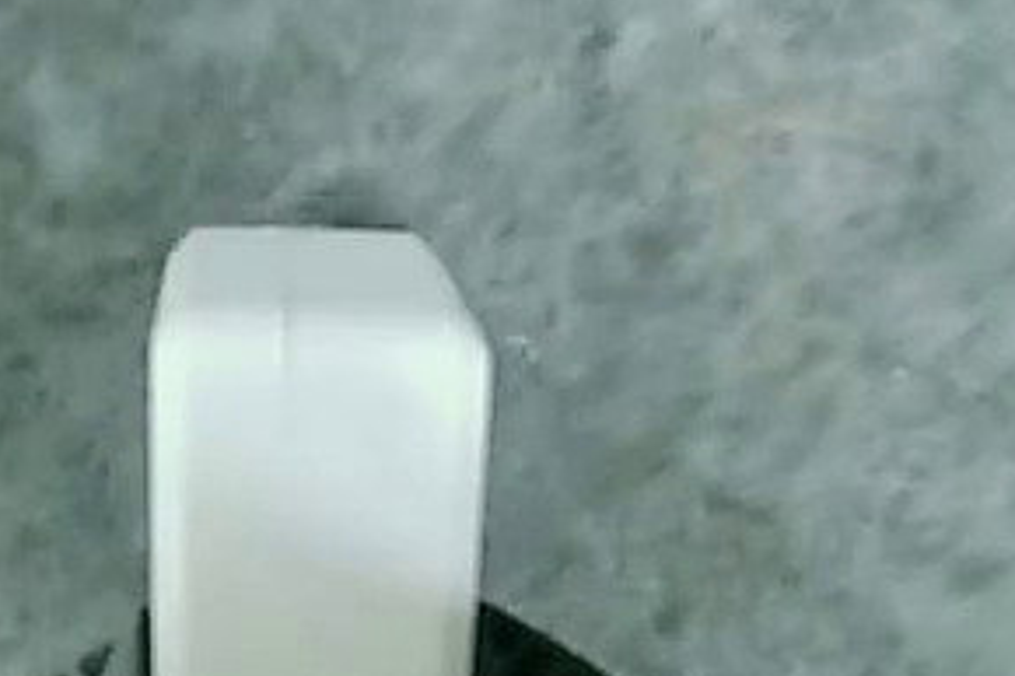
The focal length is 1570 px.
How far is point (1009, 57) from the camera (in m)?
0.12
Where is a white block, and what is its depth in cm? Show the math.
Pixel: (323, 537)
Opposite edges: (152, 618), (470, 618)
Apparent size = 470 - 152 = 318 px
Actual size ≈ 2.2 cm
Depth = focal length * actual size / apparent size = 1570 * 2.2 / 318 = 10.9 cm
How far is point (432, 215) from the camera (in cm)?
12.7
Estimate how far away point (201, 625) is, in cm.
10.6
